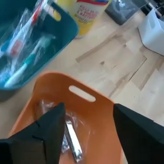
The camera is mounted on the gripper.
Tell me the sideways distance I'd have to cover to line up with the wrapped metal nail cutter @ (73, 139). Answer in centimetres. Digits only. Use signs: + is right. -1.6
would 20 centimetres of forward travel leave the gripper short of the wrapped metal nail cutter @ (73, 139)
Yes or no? no
